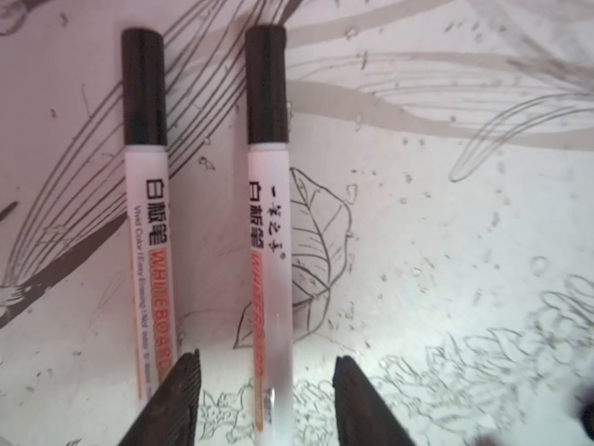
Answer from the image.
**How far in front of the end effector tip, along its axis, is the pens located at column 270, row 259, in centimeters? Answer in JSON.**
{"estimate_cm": 1.9}

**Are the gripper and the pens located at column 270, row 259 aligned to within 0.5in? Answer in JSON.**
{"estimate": false}

